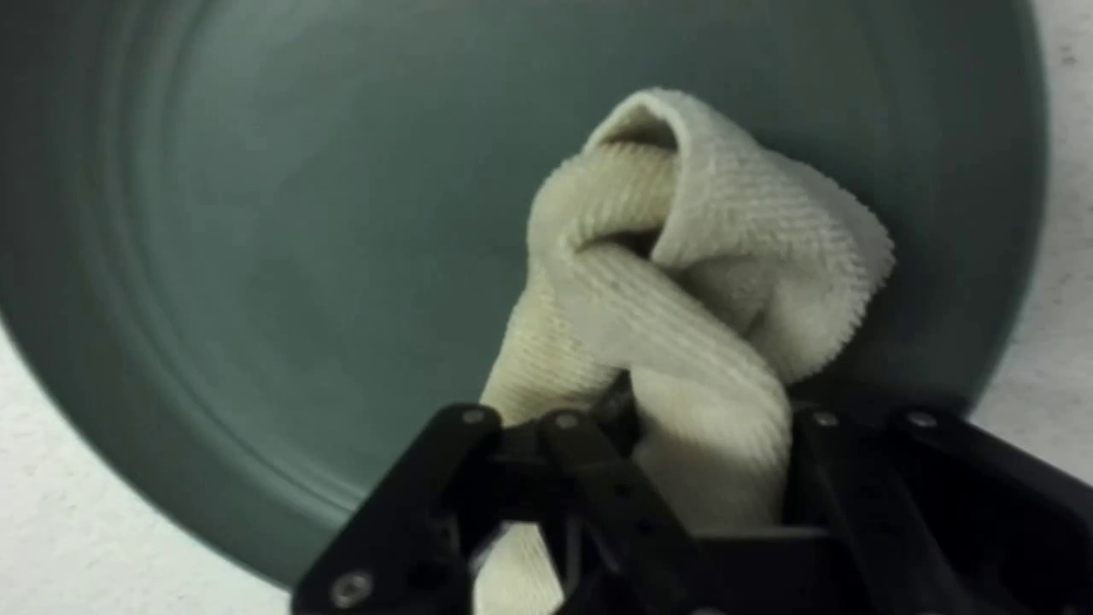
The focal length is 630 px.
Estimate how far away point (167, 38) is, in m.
0.158
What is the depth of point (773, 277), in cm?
13.3
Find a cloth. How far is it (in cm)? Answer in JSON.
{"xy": [711, 261], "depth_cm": 13.0}
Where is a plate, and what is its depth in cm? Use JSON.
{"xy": [283, 156], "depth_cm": 17.0}
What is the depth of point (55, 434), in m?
0.239
